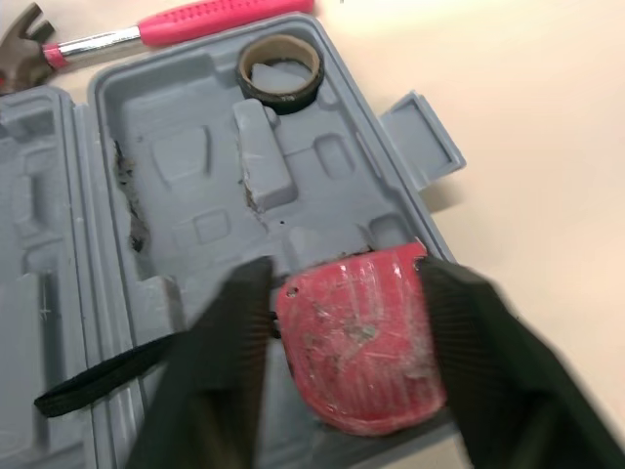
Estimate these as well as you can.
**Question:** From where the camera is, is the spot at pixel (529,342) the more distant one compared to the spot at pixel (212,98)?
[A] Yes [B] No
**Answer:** B

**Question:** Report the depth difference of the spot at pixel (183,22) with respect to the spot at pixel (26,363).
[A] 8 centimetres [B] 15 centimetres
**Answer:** A

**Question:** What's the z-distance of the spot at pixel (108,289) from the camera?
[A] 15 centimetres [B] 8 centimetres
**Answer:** A

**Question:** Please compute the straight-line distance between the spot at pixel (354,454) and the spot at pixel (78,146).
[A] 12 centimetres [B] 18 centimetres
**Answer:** B

